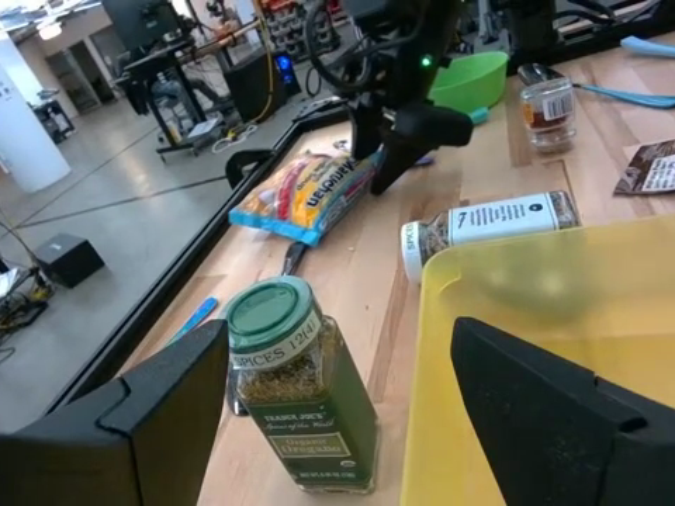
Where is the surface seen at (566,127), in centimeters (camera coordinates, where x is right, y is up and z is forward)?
(20.1, 11.2, 42.1)

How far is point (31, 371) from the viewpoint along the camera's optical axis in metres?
2.196

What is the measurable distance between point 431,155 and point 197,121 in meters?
4.816

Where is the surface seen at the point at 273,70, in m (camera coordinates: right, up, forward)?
(-0.665, 1.868, 4.642)

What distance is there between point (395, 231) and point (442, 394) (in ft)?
0.739

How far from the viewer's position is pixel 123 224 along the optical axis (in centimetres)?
356.3

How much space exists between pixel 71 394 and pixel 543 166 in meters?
0.445

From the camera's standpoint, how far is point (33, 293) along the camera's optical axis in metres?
2.891

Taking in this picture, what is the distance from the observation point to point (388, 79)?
42.7cm

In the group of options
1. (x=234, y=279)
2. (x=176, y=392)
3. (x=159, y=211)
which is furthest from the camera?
(x=159, y=211)

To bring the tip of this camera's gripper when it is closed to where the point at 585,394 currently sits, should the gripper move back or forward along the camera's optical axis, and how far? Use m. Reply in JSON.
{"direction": "back", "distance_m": 0.039}

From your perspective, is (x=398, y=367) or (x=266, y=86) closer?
(x=398, y=367)

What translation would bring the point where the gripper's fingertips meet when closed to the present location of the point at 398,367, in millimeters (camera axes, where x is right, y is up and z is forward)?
(36, -50, 173)

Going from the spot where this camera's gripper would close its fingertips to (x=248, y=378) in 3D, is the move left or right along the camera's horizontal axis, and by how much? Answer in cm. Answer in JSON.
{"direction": "left", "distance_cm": 4.0}

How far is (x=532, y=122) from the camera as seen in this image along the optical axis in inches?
16.88

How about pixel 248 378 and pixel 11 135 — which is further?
pixel 11 135

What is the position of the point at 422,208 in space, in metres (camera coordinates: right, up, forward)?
(0.078, 0.041, 0.433)

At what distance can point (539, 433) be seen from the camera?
0.076 m

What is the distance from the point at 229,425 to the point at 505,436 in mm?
236

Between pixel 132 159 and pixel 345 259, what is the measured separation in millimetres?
5344

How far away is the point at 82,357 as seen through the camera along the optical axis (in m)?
2.154

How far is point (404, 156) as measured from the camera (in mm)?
464

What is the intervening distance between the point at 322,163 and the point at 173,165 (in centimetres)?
436.8

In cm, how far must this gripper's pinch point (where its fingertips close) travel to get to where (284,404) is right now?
10.1

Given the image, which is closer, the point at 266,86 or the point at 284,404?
the point at 284,404

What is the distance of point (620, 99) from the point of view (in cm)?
48.3

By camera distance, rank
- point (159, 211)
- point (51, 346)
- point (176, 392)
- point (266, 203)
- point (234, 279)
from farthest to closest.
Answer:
point (159, 211) > point (51, 346) > point (266, 203) > point (234, 279) > point (176, 392)
